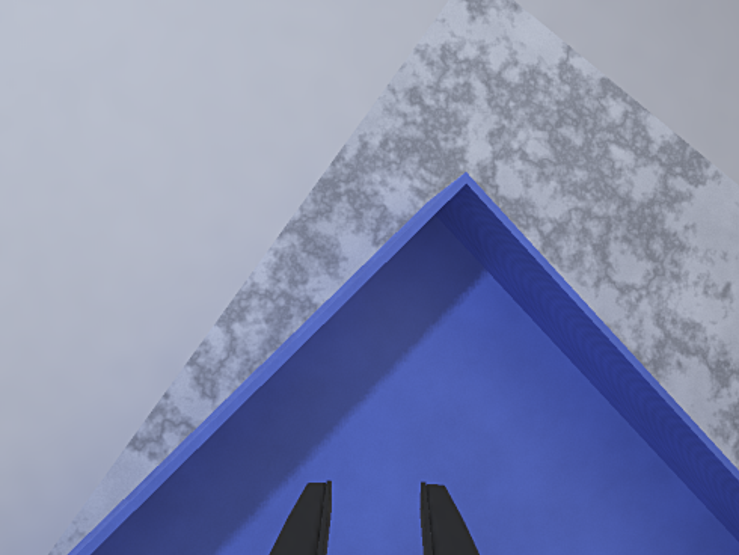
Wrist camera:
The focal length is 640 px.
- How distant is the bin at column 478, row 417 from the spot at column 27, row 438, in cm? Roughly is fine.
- 21 cm
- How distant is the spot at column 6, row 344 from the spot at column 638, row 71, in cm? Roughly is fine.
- 36 cm
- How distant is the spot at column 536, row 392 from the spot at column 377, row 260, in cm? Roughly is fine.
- 13 cm
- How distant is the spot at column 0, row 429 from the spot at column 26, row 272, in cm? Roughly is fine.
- 7 cm
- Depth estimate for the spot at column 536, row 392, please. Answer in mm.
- 333 mm
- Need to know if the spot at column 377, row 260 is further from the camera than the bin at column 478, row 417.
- no
